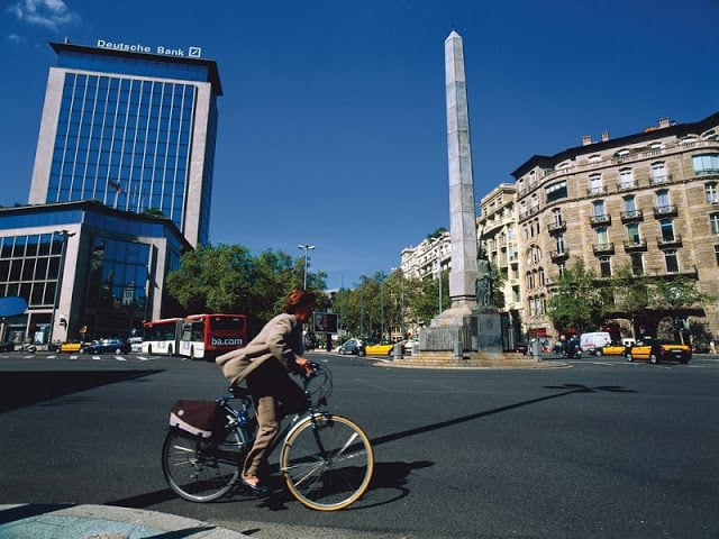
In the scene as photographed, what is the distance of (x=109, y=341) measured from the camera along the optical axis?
3731 centimetres

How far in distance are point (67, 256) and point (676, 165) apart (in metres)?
64.7

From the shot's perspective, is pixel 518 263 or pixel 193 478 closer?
pixel 193 478

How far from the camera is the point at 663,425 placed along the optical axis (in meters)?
6.36

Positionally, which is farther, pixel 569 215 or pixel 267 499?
pixel 569 215

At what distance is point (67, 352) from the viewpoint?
126 ft

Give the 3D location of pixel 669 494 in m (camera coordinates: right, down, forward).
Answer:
(2.55, 1.85, 3.55)

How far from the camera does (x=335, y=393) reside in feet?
32.5

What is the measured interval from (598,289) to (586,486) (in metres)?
47.0

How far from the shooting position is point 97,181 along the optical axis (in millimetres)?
66312

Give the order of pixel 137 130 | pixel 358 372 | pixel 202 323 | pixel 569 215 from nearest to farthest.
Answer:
pixel 358 372 < pixel 202 323 < pixel 569 215 < pixel 137 130

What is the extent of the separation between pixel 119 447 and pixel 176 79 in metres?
81.3

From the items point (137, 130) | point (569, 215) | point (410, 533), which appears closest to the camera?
point (410, 533)

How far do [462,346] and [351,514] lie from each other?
18.8 meters

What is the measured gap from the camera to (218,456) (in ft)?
11.4

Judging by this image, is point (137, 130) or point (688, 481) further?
point (137, 130)

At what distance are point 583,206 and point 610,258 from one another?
6468 millimetres

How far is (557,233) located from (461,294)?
32798 mm

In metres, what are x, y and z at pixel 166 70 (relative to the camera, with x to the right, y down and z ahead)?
(-32.71, -33.85, 73.25)

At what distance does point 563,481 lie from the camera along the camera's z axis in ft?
12.8

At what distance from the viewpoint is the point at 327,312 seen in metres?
50.7

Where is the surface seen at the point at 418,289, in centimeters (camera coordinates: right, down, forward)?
(1044, 348, 7638)

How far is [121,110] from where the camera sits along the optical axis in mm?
69438
